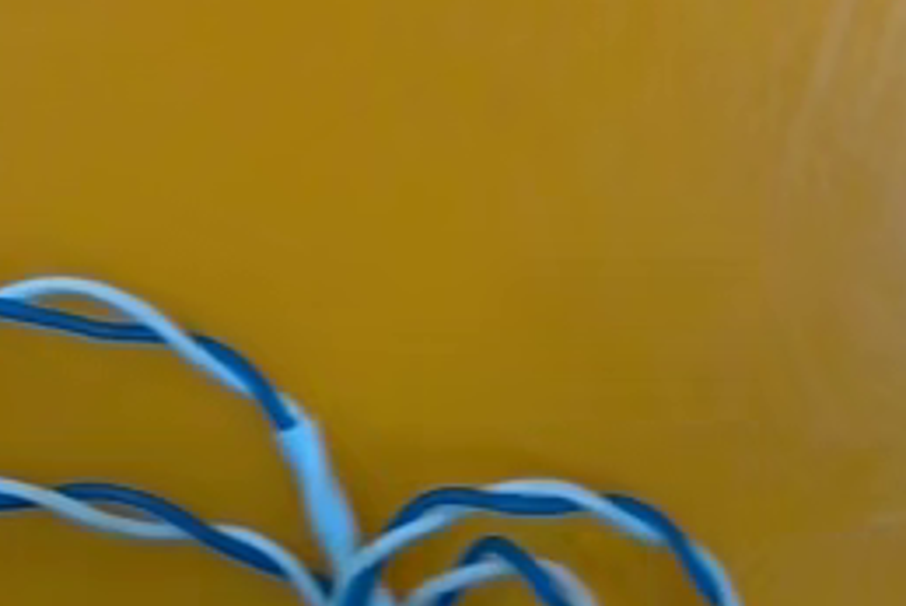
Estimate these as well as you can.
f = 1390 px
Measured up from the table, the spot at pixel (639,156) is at 0 in.
